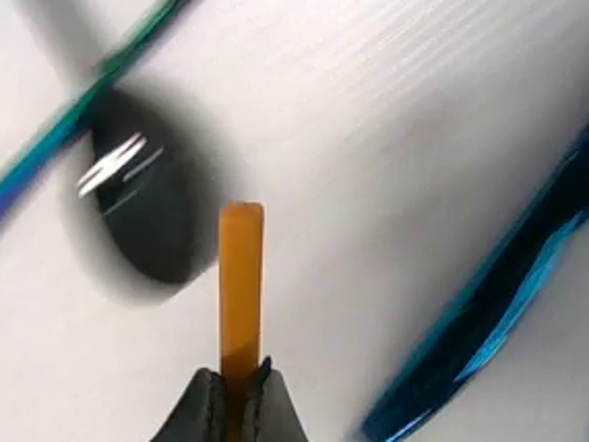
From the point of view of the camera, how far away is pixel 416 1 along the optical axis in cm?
18.2

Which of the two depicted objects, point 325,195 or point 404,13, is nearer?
point 404,13

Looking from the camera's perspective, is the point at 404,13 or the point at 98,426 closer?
the point at 404,13

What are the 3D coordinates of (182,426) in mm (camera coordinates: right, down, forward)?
(-16, 29, 111)

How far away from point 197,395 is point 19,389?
16.6cm

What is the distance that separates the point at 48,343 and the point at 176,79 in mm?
104

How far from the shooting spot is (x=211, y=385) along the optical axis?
133mm

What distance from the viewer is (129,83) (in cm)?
20.8

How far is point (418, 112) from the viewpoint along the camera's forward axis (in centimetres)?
19.2

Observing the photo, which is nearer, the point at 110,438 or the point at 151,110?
the point at 151,110

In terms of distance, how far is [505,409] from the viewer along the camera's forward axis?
22.2cm

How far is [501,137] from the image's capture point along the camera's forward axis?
19.0 centimetres

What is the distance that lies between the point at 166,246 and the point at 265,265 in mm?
29

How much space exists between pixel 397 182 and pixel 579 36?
0.05 meters

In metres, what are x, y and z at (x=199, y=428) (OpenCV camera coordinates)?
(-0.013, 0.029, 0.109)

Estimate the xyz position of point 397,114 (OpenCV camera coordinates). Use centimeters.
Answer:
(2.4, -2.4, 19.4)

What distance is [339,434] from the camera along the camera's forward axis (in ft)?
0.79

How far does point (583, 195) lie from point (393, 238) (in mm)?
47

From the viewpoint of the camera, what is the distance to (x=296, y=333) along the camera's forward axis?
22.9 centimetres

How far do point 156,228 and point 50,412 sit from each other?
103mm

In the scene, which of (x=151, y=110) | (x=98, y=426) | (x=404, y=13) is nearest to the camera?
(x=404, y=13)

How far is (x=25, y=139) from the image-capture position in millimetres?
224

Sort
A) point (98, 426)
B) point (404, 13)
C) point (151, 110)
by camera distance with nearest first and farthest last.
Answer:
point (404, 13) → point (151, 110) → point (98, 426)
